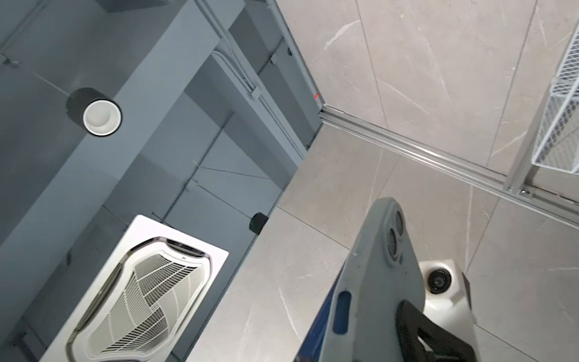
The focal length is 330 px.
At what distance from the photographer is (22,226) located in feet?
5.88

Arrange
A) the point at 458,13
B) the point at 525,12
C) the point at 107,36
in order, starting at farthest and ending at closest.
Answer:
the point at 107,36, the point at 458,13, the point at 525,12

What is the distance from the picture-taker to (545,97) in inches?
17.54

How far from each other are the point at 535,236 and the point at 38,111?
2456mm

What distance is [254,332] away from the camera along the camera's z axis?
0.81m

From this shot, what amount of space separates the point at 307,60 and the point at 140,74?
1.49 meters

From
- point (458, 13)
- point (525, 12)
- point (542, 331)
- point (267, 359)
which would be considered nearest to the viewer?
point (525, 12)

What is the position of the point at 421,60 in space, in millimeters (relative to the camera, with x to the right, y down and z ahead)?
(229, -194, 553)

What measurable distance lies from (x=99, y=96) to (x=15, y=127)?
93.5cm

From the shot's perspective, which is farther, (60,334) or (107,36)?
(107,36)

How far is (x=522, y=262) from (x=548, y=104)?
387 millimetres

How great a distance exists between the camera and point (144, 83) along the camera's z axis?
201.5 cm

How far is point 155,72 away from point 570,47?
2055mm

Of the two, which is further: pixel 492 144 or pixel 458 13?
pixel 492 144

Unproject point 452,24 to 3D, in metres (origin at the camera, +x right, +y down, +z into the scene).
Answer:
(0.233, -0.209, 0.451)

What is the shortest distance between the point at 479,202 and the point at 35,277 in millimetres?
2157

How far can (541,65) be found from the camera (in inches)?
16.36

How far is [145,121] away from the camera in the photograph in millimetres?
2089

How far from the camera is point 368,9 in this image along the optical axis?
53.1cm

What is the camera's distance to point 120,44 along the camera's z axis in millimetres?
2107

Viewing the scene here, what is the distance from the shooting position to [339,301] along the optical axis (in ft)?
0.38

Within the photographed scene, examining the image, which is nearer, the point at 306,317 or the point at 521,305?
the point at 521,305

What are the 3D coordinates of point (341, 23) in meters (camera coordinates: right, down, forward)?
(0.098, -0.267, 0.600)
